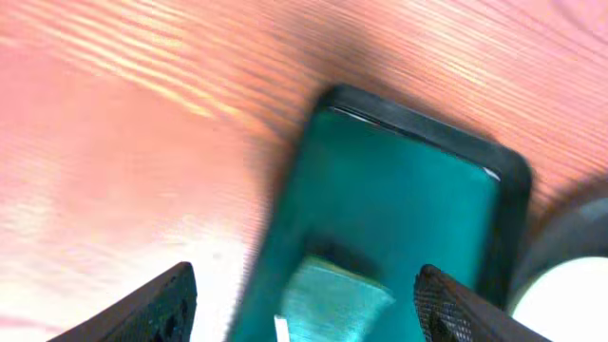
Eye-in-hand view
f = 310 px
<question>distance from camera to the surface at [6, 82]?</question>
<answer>It's 24.3 centimetres away.</answer>
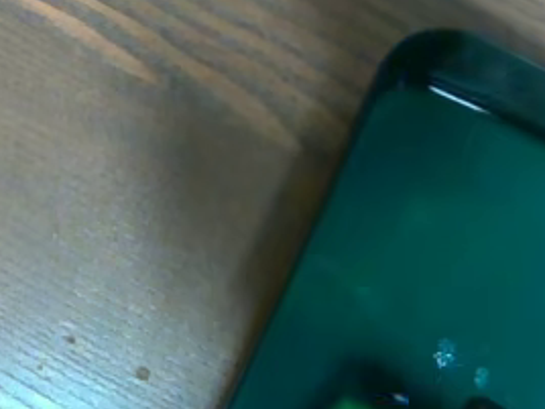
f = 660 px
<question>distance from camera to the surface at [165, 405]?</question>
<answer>It's 24.1 centimetres away.</answer>
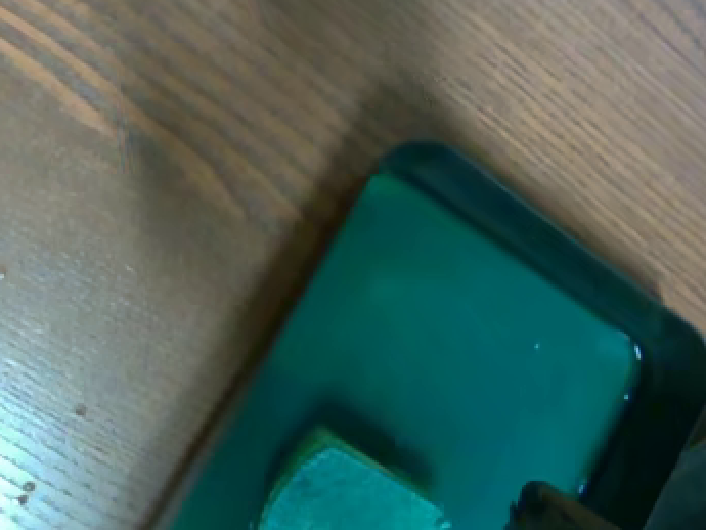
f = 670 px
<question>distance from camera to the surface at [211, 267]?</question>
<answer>It's 28.0 centimetres away.</answer>
